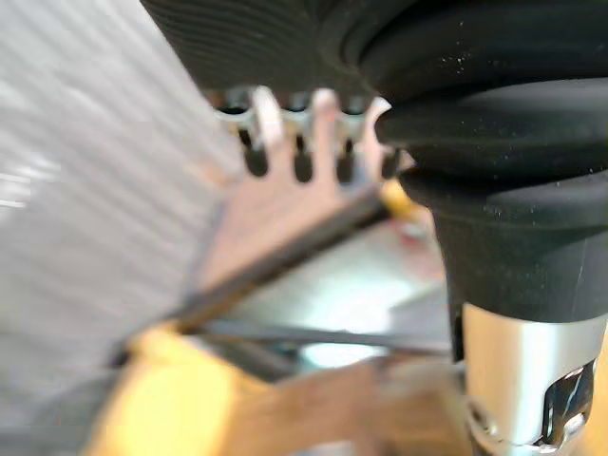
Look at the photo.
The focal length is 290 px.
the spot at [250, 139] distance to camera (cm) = 14.4
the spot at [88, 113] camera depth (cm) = 77.1
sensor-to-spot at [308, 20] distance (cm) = 6.7
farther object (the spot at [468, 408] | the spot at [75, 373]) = spot at [75, 373]
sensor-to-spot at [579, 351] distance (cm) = 6.5
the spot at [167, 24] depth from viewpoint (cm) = 7.2
